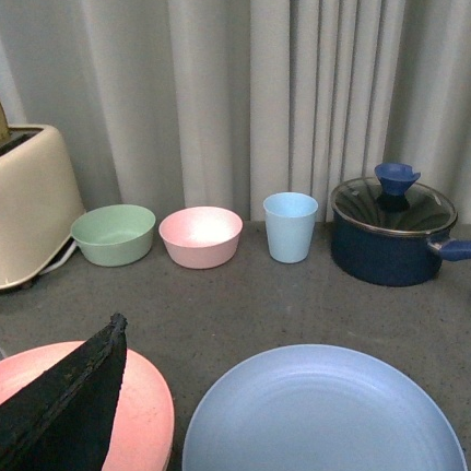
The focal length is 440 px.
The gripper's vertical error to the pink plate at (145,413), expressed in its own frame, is 0.252 metres down.
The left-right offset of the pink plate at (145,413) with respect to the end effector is 0.115 metres to the left.
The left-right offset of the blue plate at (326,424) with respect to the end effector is 0.043 metres to the right.
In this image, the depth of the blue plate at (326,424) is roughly 0.386 metres.
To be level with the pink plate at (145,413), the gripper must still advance 0.174 metres.
